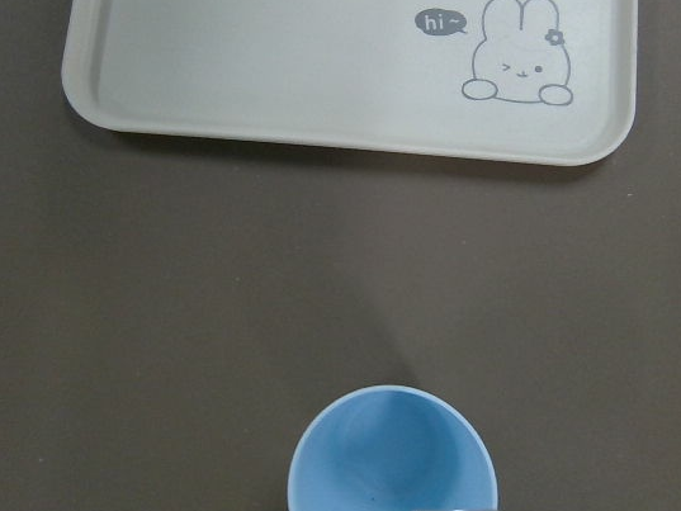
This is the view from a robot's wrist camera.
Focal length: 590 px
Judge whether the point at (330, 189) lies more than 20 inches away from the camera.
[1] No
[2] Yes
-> [1] No
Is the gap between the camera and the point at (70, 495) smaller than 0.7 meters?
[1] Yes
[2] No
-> [1] Yes
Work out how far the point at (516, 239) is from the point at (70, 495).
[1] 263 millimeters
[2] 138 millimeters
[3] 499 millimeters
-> [1] 263 millimeters
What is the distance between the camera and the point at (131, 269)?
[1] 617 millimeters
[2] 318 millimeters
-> [2] 318 millimeters
